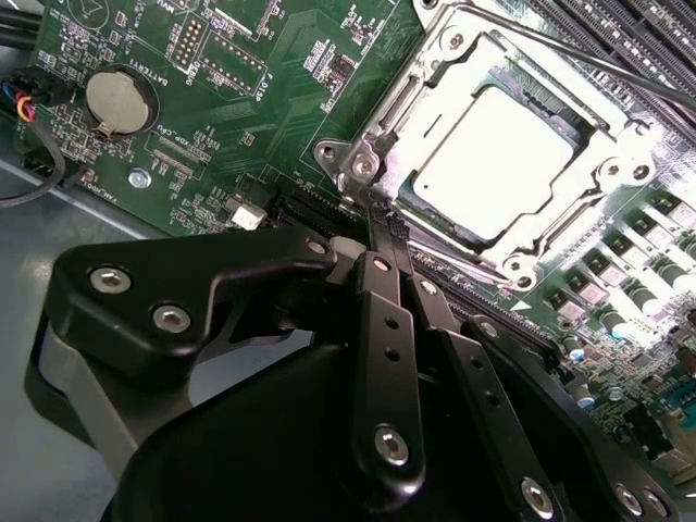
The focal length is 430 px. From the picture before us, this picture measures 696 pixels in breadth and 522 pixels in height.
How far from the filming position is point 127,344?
0.07m

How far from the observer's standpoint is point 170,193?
16.0 cm

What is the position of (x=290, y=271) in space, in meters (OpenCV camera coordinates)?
(-0.013, 0.003, 0.102)

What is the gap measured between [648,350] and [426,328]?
14.6 centimetres

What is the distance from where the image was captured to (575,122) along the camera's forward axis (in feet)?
0.46

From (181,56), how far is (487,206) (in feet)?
0.37

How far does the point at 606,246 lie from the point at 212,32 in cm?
15.9

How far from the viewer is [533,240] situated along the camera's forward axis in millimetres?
162

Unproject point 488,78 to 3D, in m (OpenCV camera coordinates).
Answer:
(0.044, -0.055, 0.131)

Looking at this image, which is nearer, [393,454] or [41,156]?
[393,454]

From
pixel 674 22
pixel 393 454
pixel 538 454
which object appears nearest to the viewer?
pixel 393 454

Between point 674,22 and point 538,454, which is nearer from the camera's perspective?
point 538,454

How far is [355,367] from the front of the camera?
0.253 ft

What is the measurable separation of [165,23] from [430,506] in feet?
0.48

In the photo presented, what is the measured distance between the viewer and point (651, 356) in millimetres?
192

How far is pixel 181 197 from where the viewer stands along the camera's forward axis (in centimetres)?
16.1

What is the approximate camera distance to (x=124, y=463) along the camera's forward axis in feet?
0.20

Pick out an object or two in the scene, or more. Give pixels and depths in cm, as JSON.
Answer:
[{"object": "corner screw", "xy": [365, 165], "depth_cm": 14.6}, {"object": "thin metal lever rod", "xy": [587, 64], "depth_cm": 13.1}, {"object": "coin battery", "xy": [114, 97], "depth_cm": 13.7}, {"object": "cpu cover", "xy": [450, 56], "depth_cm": 12.7}]
